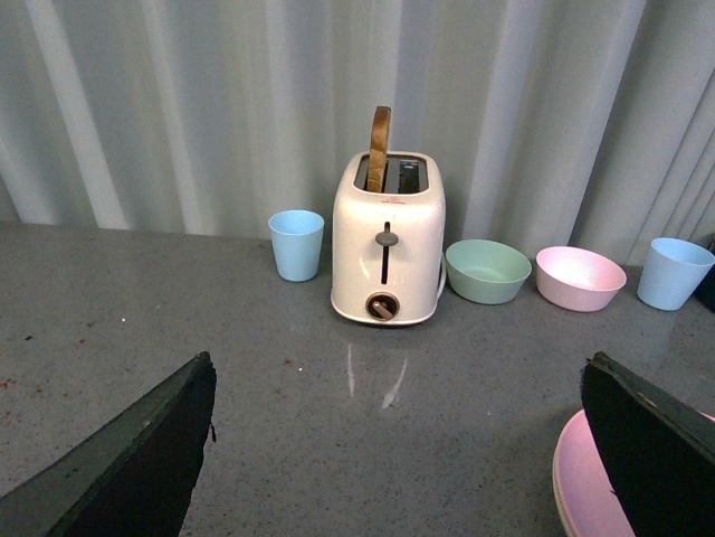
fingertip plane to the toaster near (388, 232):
13.8 in.
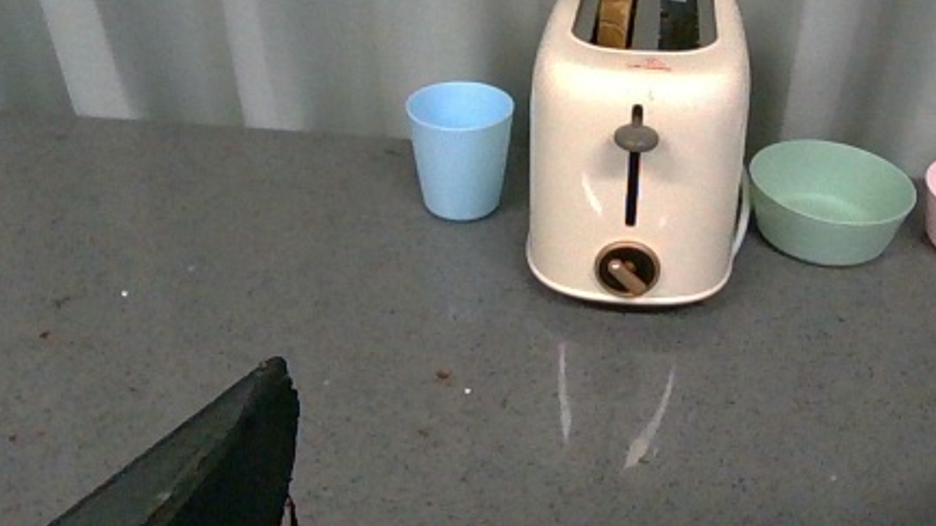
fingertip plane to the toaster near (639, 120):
13.9 in.
